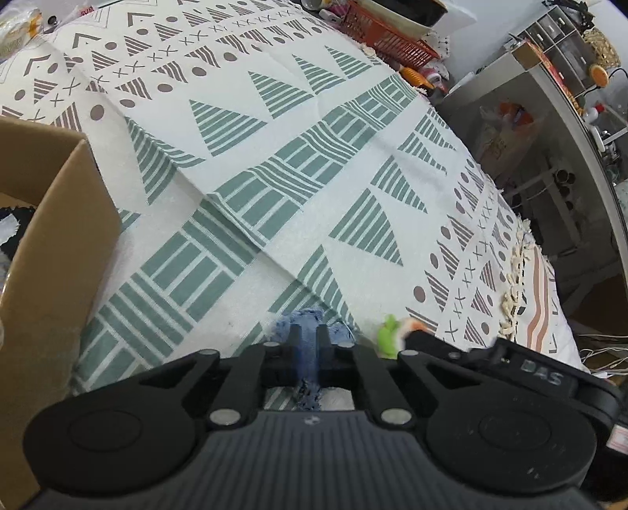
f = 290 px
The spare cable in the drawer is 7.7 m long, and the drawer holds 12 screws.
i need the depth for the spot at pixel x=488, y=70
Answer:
roughly 0.359 metres
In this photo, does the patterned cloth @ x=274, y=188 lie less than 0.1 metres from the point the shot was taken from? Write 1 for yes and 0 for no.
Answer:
0
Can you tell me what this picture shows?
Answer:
A black gripper reaches over a surface covered with a white cloth printed with green and brown geometric patterns, with a crumpled blue item near its jaws.
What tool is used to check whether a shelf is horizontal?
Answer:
A spirit level
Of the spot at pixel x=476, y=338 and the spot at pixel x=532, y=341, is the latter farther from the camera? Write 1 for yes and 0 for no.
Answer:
1
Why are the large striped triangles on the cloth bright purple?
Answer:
They aren't purple; they're green.
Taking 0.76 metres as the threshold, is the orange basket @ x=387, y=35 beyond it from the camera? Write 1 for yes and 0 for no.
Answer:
0
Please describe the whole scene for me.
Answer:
A patterned white cloth is spread across most of the view, with a cardboard box on the left and a red basket of items at the far end. A black gripper fills the bottom of the picture, near a crumpled blue item and a small bright green object. On the right, there is a grey piece of furniture with various items on and around it.
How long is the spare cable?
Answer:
7.7 m
